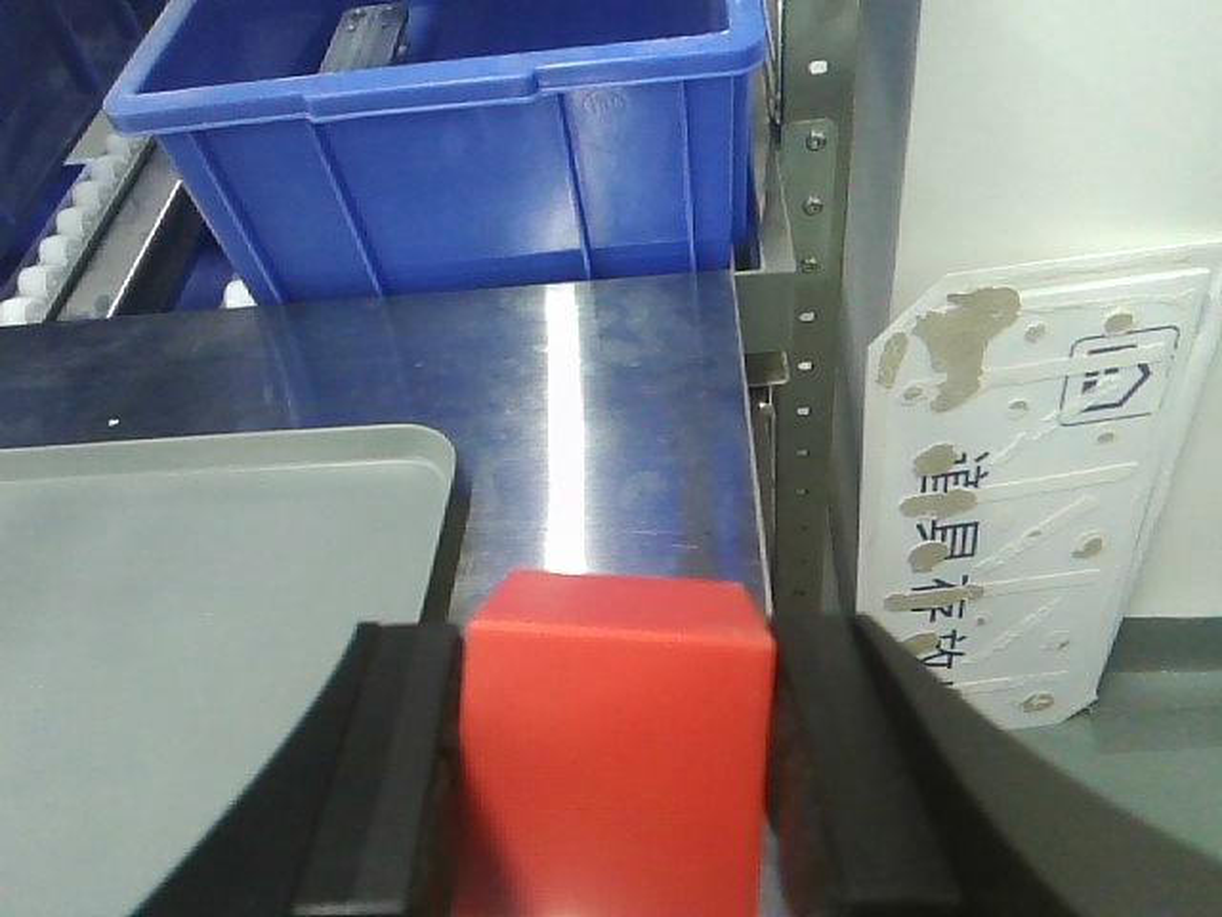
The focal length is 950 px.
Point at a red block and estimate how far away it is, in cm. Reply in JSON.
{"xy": [615, 765], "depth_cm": 10.1}
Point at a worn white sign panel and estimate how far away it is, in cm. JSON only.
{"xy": [1032, 516], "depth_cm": 98.2}
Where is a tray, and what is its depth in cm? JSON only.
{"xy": [191, 612], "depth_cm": 41.1}
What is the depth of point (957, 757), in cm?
8.3
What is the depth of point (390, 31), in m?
0.78
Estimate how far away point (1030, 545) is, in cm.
100.8
